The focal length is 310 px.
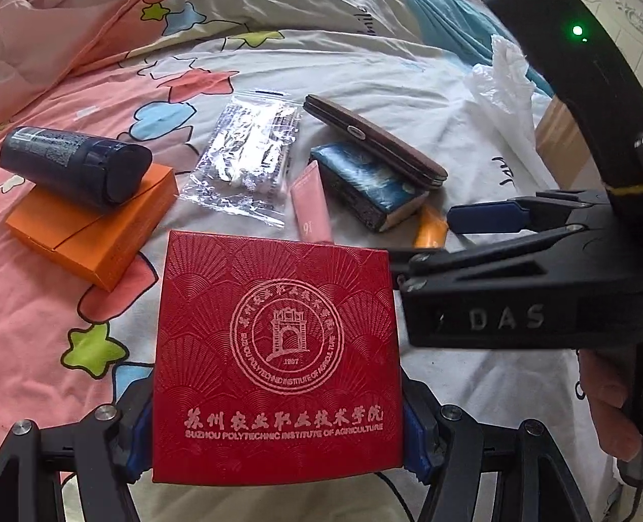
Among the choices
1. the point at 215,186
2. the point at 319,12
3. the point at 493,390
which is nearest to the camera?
the point at 493,390

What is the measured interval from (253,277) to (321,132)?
0.181 meters

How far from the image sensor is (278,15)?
326mm

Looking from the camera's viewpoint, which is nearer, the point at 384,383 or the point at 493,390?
the point at 384,383

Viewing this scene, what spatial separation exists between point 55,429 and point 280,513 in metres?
0.094

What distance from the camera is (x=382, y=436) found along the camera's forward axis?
7.6cm

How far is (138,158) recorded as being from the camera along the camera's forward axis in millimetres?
135

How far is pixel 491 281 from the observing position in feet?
0.252

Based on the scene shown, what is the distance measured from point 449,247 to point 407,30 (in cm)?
44.3

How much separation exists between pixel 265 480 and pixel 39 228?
17.4 cm

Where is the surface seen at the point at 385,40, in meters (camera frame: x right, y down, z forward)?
(0.104, -0.318, 0.365)

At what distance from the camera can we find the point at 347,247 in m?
0.097

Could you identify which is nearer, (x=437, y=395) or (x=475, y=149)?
(x=437, y=395)

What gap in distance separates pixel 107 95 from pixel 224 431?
13.19 inches

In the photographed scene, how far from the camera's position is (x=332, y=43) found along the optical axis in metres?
0.342

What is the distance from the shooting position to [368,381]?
8.1cm

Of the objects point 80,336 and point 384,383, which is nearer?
point 384,383

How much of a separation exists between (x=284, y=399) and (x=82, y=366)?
11.5cm

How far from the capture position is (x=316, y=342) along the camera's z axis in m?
0.081

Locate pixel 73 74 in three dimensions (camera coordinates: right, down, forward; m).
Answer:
(-0.310, -0.253, 0.255)

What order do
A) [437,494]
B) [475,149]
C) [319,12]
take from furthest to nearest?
[319,12] → [475,149] → [437,494]

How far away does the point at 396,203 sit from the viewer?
0.545ft

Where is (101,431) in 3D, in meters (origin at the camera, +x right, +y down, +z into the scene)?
(-0.055, 0.044, 0.056)
